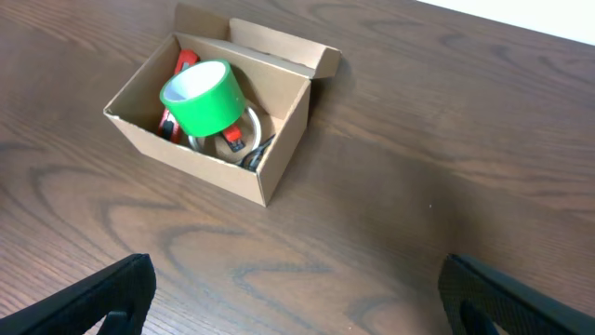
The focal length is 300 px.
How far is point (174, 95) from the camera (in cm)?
34.8
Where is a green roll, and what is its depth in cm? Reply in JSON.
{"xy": [201, 96], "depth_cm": 32.1}
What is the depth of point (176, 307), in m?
0.330
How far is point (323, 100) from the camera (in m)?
0.461
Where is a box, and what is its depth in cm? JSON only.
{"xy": [275, 60], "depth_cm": 36.6}
